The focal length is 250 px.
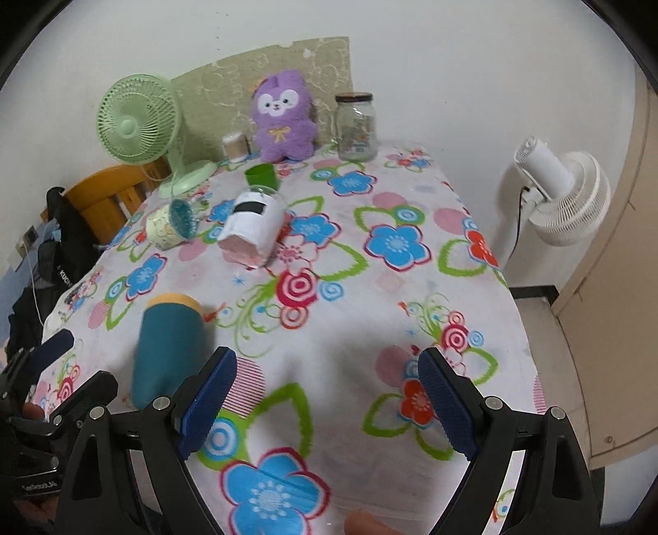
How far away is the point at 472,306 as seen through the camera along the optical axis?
226mm

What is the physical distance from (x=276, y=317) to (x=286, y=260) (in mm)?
81

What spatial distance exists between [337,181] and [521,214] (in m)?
0.49

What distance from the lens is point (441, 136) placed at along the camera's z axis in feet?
1.74

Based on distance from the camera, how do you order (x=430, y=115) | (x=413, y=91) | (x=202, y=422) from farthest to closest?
(x=430, y=115), (x=413, y=91), (x=202, y=422)

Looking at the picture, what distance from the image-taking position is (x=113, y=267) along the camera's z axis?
35.0 centimetres

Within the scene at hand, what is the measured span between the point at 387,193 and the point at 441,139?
1.132ft

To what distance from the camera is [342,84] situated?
457 mm

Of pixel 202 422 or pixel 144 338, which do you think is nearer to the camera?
pixel 202 422

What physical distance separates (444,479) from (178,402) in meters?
0.18

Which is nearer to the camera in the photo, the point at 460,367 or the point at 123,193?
the point at 460,367

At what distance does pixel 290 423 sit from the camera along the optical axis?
0.577 feet

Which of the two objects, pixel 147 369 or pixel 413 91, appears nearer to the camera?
pixel 147 369

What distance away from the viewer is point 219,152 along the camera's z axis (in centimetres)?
58.8

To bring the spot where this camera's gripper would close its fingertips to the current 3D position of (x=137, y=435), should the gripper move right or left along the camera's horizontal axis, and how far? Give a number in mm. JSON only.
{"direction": "left", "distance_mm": 62}

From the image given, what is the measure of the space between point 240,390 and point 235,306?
0.313 ft

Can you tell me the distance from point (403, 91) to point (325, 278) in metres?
0.52

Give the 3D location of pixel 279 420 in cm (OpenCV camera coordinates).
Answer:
(-3.8, 11.1, 17.8)

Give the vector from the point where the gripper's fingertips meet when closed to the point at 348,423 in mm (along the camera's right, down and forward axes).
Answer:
(15, 72, 43)

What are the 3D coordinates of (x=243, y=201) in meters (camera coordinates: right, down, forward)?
(-0.098, -0.093, 0.275)

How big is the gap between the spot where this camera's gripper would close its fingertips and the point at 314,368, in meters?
0.09

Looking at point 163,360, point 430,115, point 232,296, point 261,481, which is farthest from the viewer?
point 430,115

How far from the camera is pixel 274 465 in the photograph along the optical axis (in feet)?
0.50

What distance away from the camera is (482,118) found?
1.526ft

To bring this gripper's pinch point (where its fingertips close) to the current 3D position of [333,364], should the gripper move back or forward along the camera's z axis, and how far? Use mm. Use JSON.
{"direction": "forward", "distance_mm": 78}

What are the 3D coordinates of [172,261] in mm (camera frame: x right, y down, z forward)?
(-232, -31, 330)

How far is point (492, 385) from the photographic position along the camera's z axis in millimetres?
171
